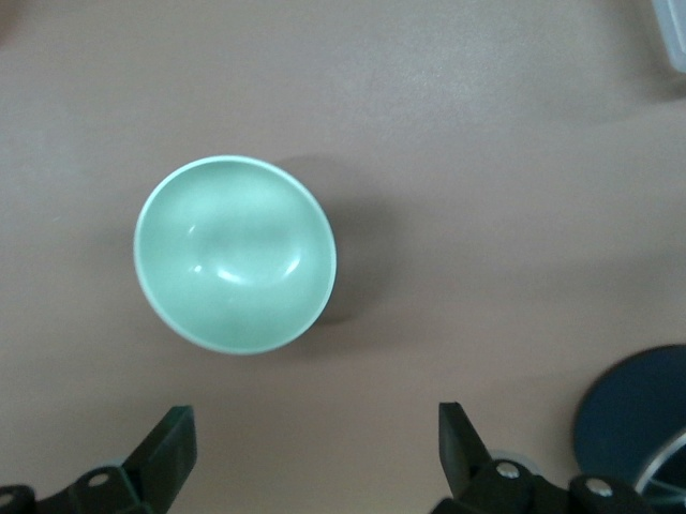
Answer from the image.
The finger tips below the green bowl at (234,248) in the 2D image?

yes

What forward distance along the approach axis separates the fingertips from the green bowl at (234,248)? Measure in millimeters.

169 mm

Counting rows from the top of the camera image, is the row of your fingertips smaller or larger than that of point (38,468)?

smaller

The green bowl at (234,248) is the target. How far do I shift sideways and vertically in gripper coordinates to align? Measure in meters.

0.075 m to the left, 0.048 m up

